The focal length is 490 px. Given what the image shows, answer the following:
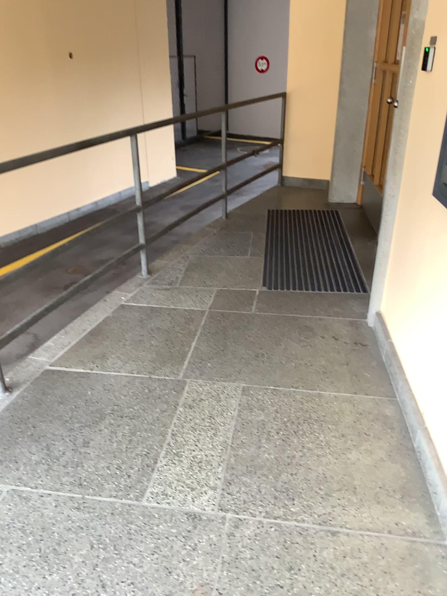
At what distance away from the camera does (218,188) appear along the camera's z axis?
4.27 m

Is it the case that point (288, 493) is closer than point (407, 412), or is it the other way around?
point (288, 493)

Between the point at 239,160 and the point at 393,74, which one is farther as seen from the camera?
the point at 239,160

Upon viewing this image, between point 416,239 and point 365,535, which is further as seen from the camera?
point 416,239

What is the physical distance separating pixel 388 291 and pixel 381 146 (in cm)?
230

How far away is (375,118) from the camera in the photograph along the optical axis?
408 cm

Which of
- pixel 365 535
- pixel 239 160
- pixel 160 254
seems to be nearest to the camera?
pixel 365 535

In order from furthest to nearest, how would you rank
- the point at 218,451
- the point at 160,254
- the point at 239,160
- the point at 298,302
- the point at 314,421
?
the point at 239,160, the point at 160,254, the point at 298,302, the point at 314,421, the point at 218,451

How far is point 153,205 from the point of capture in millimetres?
3365

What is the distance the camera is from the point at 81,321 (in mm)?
2715

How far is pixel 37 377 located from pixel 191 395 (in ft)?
2.37

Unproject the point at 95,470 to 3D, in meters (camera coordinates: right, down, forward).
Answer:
(-0.45, 0.63, 1.75)

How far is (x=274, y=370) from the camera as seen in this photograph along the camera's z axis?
230 centimetres

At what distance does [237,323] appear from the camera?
106 inches

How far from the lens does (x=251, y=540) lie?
149cm

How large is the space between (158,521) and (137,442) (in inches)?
14.9

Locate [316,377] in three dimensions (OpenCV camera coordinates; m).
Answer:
(0.43, 0.39, 2.24)

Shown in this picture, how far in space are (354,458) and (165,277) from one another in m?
1.83

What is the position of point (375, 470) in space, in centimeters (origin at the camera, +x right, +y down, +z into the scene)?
(53, 63, 173)

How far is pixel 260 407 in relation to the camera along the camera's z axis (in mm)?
2061

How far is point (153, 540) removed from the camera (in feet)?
4.90

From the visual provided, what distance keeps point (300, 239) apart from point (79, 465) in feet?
8.51

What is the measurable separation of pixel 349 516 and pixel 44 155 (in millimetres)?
1879
